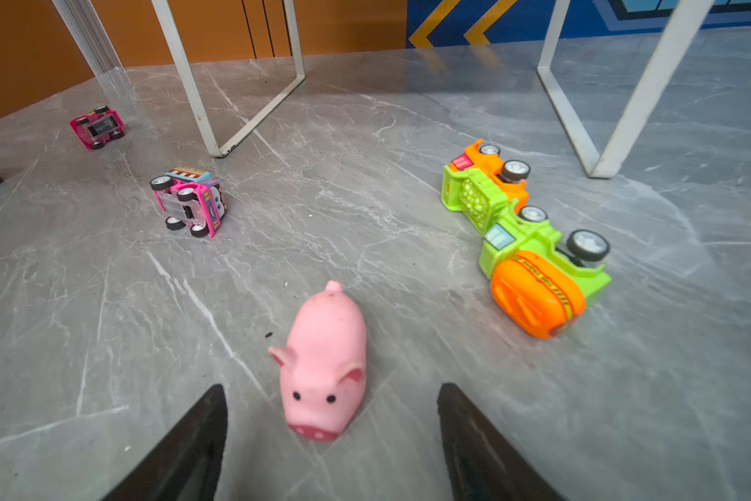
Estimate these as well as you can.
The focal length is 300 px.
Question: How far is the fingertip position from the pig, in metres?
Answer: 0.010 metres

